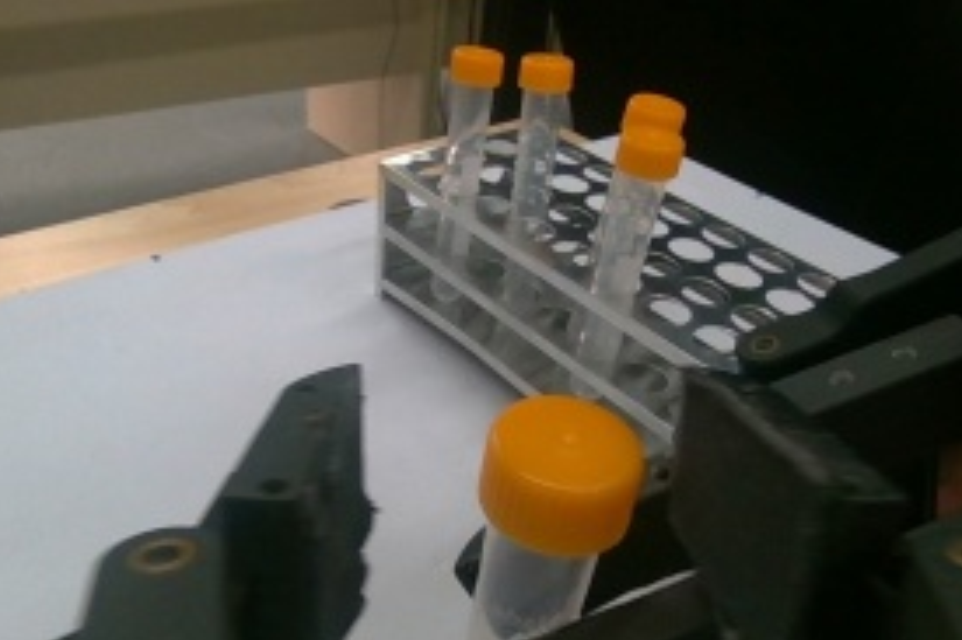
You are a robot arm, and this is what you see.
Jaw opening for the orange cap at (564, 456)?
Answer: 2.0 centimeters.
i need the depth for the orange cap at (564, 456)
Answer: 9.8 centimeters.
